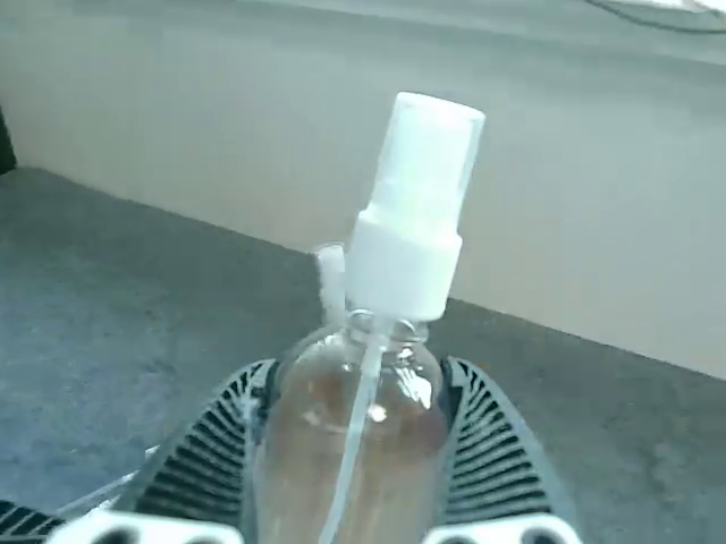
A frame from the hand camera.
What's the distance from my viewpoint to the point at 365,240? Measure in inches. Digits only. 3.9
What's the z-distance of the point at 293,168 from the camera? Measure in inches. Digits only. 19.7
Depth estimate for the point at 98,105, please. Measure in inches. Digits only. 22.3
How much deeper does the point at 661,372 sit in the image than the point at 346,526? Measure in inches. Digits only. 12.5
What's the depth of the point at 121,82 in this frame? Measure in inches. Digits only. 21.2
Tell me the distance between the point at 59,387 and the point at 98,105. Measure in inches. Digits only. 13.6
Please determine how far apart the point at 365,240 and the point at 661,372 are. Measure in inches. Digits only. 16.2
Estimate depth: the point at 59,387. Measure in inches. Digits only. 14.3
